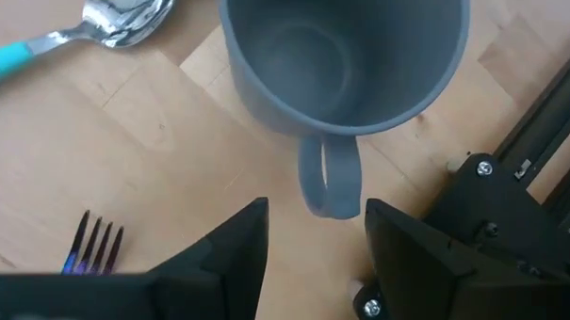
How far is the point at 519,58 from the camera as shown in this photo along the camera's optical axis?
0.186 meters

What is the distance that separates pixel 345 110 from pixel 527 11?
13.4 cm

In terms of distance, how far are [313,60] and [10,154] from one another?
17.0 cm

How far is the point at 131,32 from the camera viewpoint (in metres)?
0.161

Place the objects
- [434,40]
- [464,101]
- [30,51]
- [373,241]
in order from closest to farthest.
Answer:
1. [373,241]
2. [434,40]
3. [30,51]
4. [464,101]

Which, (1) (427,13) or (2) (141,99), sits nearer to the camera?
(1) (427,13)

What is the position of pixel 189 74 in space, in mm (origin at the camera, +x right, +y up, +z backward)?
(-52, 47, -169)

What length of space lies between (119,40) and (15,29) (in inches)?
2.08

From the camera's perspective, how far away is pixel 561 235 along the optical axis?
18.6 cm

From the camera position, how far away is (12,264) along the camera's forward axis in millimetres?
161

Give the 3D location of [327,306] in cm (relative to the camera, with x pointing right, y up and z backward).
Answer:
(2.4, -8.4, -17.5)

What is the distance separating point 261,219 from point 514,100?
7.51 inches

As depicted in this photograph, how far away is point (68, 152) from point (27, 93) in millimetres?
37

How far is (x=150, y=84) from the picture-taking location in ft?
0.547

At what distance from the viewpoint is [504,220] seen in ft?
0.585

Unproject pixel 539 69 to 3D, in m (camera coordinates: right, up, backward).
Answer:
(0.160, 0.057, -0.188)

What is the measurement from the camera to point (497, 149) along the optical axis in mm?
191

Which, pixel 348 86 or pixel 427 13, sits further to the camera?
pixel 348 86

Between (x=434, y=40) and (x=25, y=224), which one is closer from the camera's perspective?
(x=434, y=40)

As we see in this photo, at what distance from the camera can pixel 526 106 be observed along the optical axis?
0.189m

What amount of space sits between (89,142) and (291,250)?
125 mm

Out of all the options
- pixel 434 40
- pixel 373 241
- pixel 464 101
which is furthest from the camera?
pixel 464 101

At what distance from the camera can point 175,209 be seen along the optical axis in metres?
0.168
